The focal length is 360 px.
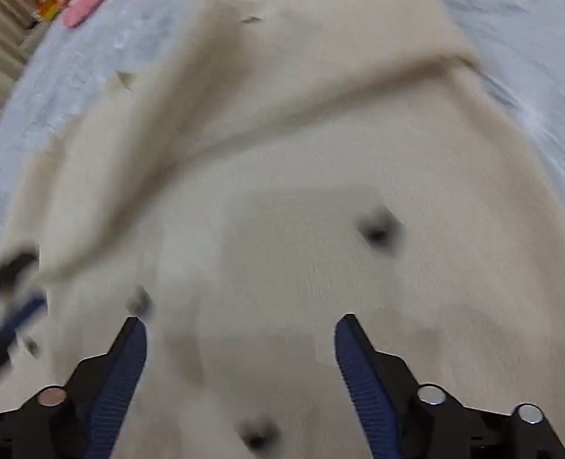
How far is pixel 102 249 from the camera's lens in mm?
268

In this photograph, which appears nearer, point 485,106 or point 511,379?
point 511,379

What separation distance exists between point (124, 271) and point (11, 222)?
260mm

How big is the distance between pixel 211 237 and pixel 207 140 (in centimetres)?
8.1

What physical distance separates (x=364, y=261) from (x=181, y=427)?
0.135m

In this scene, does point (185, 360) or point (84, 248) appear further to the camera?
point (84, 248)

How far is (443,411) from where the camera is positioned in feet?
0.226

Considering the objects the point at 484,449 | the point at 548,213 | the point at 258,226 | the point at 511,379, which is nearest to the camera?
the point at 484,449

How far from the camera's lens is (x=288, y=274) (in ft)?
0.644

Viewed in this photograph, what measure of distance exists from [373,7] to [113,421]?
32.2 centimetres

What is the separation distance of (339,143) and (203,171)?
96mm

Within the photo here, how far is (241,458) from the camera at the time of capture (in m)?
0.155

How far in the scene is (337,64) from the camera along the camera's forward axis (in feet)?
0.806

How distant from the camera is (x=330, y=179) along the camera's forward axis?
0.692ft

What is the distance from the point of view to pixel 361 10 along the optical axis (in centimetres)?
26.4

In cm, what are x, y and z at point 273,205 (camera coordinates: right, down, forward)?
(-0.5, -1.4, 21.8)

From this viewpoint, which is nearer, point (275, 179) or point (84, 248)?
point (275, 179)

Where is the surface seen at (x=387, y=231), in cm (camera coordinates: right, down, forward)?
(5.4, 0.1, 18.3)

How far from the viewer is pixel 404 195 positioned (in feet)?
0.614

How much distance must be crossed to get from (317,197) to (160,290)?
0.114m

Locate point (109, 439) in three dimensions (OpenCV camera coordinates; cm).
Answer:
(-3.9, 4.9, 6.7)

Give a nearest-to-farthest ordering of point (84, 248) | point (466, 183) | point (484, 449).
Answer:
1. point (484, 449)
2. point (466, 183)
3. point (84, 248)

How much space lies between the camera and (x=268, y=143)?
24.2cm
